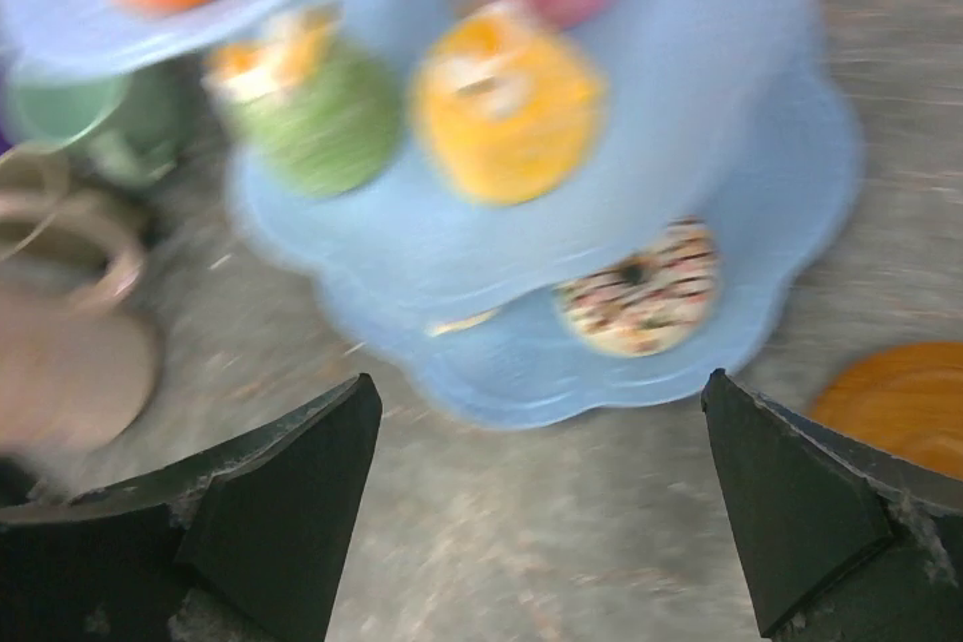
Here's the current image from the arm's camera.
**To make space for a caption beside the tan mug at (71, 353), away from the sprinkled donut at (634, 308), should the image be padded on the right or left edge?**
left

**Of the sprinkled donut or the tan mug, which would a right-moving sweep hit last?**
the sprinkled donut

